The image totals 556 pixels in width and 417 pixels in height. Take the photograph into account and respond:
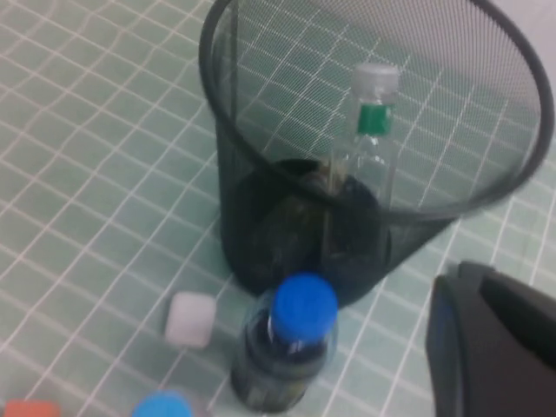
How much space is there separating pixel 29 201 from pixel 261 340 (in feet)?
1.226

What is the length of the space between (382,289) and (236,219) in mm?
221

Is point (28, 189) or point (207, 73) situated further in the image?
point (28, 189)

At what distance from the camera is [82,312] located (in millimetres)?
547

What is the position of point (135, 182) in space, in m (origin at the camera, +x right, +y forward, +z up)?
(-0.169, 0.634, 0.045)

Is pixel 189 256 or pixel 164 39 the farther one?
pixel 164 39

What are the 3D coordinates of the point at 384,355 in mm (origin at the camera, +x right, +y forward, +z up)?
(111, 545, -140)

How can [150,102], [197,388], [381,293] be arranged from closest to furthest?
[197,388]
[381,293]
[150,102]

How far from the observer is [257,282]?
518 mm

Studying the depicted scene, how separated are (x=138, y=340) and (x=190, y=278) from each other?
84 mm

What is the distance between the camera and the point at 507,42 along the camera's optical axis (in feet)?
1.366

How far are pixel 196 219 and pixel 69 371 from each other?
20.8 cm

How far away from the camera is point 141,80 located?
0.717m

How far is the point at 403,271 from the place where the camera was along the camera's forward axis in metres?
0.597

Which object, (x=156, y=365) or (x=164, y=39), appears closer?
(x=156, y=365)

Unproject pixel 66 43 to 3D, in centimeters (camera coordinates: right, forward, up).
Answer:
(-29.0, 73.5, 24.5)

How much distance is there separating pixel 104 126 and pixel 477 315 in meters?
0.646

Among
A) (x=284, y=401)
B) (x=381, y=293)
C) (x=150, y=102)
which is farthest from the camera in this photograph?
(x=150, y=102)

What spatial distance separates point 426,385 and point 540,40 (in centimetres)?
42.8

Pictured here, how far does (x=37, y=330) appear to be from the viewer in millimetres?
534

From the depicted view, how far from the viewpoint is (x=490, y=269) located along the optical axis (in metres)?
0.582

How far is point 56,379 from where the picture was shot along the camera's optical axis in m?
0.510

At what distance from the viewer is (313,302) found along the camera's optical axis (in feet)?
1.094
